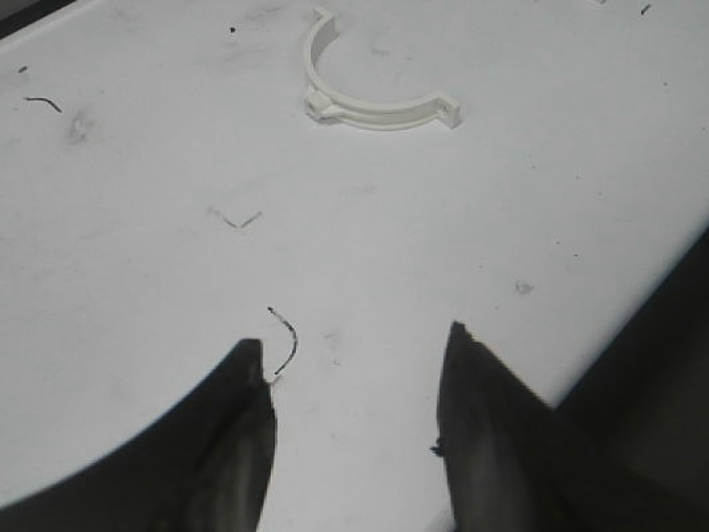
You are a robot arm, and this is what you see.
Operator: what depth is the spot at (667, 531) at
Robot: 2.6 inches
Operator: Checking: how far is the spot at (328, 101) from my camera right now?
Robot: 17.7 inches
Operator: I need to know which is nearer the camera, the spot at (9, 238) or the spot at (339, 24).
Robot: The spot at (9, 238)
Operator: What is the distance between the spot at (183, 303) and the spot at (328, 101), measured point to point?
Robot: 6.8 inches
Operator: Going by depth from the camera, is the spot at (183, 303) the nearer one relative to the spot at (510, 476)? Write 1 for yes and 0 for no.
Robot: 0
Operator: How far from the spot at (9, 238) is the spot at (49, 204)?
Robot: 1.2 inches
